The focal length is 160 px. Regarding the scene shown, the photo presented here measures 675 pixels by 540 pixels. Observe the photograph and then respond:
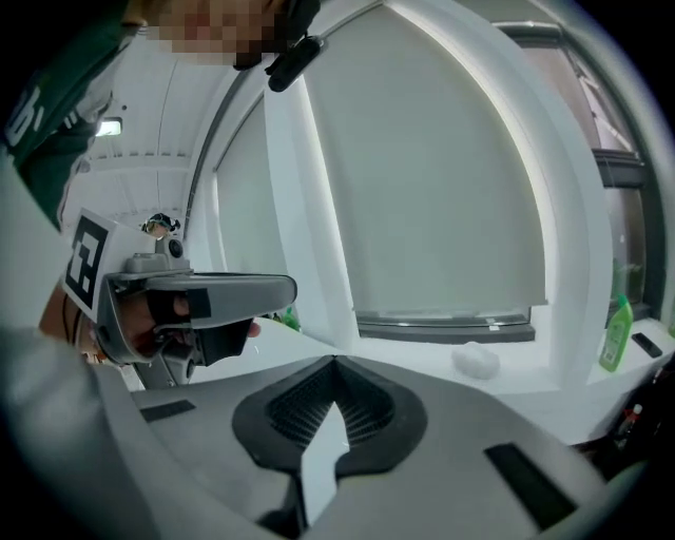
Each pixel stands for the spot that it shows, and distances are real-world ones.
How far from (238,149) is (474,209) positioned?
1811 mm

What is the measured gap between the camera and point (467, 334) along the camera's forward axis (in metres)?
0.513

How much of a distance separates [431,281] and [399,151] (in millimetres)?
476

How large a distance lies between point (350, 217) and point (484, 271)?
52.1 centimetres

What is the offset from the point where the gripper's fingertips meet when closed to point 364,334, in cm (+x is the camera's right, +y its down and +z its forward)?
(14.0, 25.6, 68.4)

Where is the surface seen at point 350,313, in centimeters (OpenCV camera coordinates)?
(5.6, 18.0, 72.8)

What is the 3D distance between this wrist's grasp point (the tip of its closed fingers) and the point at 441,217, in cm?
53.4

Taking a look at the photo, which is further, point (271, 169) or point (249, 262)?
point (249, 262)

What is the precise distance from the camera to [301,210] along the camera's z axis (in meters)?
0.575

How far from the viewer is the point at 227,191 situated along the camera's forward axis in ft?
4.437

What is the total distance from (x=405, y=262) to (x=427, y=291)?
0.131 metres

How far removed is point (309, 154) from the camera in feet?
1.916

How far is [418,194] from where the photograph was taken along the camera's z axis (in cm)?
47.1

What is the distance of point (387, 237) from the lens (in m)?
0.567

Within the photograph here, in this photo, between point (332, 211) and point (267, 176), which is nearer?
point (332, 211)

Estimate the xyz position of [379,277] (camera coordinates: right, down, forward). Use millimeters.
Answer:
(161, 12, 621)

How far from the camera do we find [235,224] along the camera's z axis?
1.307 m

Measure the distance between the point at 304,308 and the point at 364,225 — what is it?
1.401 ft

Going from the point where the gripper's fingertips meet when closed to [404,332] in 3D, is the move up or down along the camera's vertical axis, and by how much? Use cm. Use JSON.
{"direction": "down", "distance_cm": 21.1}

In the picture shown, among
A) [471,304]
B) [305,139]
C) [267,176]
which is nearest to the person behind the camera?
[471,304]

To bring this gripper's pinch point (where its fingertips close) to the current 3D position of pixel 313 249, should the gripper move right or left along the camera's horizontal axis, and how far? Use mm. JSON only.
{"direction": "left", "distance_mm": 84}

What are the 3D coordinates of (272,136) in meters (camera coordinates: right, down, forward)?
(-0.322, -0.678, 0.604)

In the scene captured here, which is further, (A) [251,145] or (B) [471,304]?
(A) [251,145]

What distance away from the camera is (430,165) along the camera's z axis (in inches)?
16.61

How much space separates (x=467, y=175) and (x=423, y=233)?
23.8cm

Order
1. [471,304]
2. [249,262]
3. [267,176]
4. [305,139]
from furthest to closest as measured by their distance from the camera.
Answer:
[249,262]
[267,176]
[305,139]
[471,304]

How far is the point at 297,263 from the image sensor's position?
637 millimetres
